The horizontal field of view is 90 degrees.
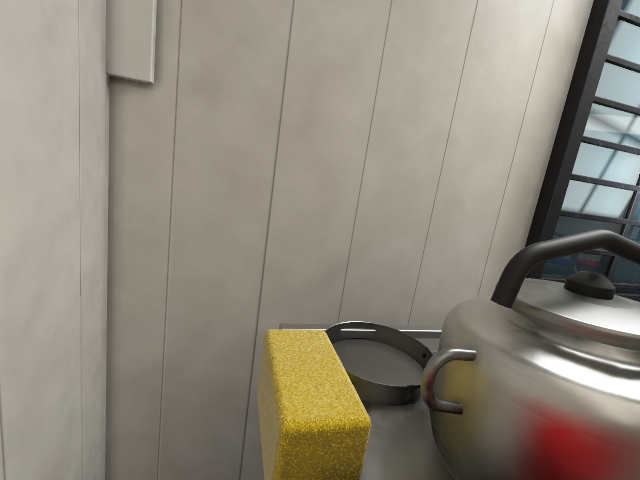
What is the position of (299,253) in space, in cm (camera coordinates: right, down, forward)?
(-7.1, 4.7, 112.3)

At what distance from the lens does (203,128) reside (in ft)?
3.149

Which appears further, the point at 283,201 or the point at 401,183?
the point at 401,183

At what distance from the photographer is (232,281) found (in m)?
1.088

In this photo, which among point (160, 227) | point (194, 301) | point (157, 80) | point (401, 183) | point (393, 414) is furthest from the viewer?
point (401, 183)

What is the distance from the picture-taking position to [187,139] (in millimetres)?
956

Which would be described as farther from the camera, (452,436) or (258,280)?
(258,280)

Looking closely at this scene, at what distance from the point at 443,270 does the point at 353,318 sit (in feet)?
1.339

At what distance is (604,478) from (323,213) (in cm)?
87.8

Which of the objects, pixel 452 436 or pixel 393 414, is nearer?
pixel 452 436

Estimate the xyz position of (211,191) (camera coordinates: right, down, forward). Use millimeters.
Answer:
(-338, -151, 1006)

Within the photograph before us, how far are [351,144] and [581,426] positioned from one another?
89.9cm

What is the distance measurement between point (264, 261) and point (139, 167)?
0.469 m

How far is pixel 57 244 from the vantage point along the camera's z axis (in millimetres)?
687

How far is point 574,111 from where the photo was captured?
1.202 meters

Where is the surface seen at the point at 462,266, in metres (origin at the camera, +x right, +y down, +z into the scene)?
(0.575, 0.107, 1.304)

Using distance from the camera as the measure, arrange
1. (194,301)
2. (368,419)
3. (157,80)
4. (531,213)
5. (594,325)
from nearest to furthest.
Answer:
1. (594,325)
2. (368,419)
3. (157,80)
4. (194,301)
5. (531,213)

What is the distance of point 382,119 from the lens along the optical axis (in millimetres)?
1085

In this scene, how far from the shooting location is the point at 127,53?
2.784ft

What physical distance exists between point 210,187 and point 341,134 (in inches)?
17.88

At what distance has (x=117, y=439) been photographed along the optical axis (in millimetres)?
1119

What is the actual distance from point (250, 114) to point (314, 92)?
21.2cm

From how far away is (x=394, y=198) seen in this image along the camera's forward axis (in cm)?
116.2
